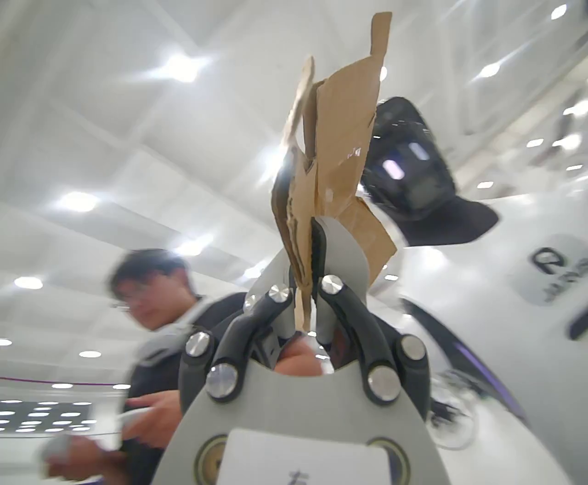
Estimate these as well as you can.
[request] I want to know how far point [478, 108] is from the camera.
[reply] 471.7 cm
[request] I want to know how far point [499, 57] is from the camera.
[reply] 387.3 cm
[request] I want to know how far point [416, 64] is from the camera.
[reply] 386.3 cm
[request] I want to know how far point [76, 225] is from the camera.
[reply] 353.3 cm
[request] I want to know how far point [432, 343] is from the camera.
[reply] 32.6 cm
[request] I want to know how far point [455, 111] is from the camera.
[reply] 473.1 cm
